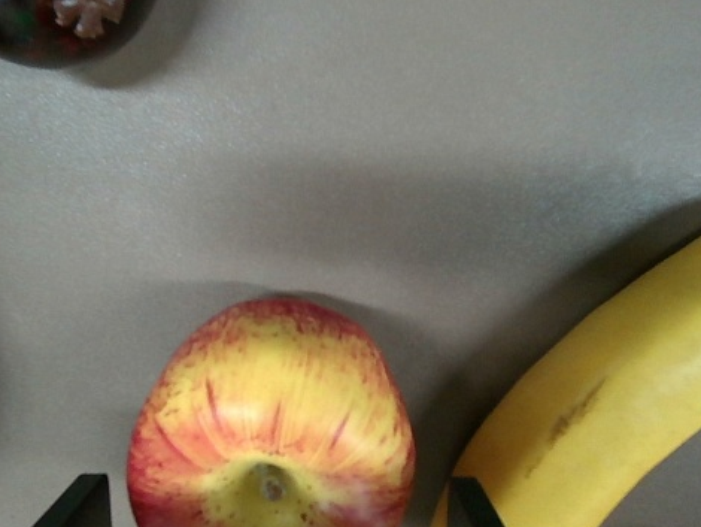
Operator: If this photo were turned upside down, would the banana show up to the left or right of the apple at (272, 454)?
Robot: Left
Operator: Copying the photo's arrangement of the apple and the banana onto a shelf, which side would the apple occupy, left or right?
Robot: Left
